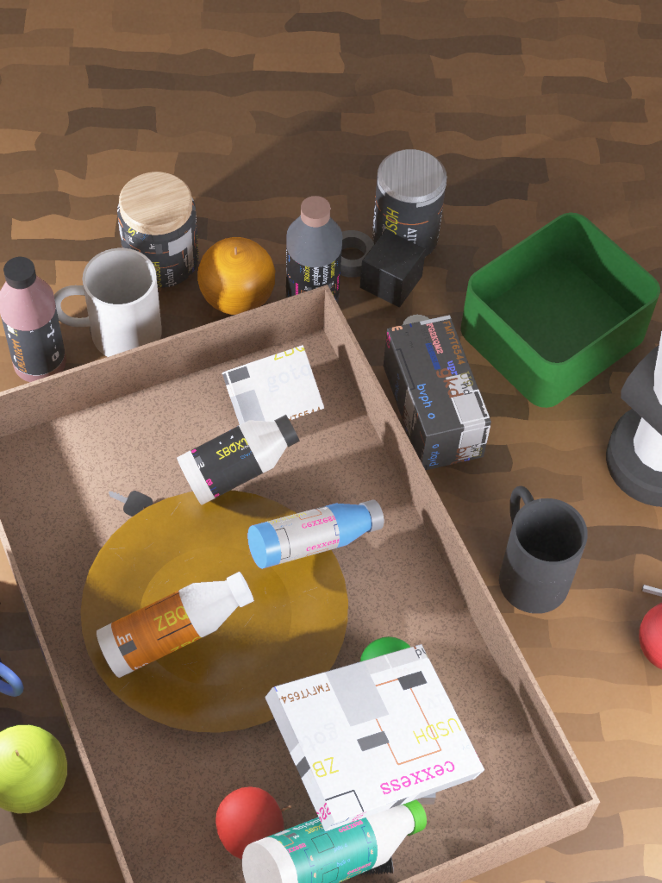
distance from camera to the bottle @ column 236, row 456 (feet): 5.1
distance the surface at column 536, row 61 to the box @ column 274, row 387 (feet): 2.0
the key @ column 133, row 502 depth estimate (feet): 5.2
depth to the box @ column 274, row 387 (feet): 5.4
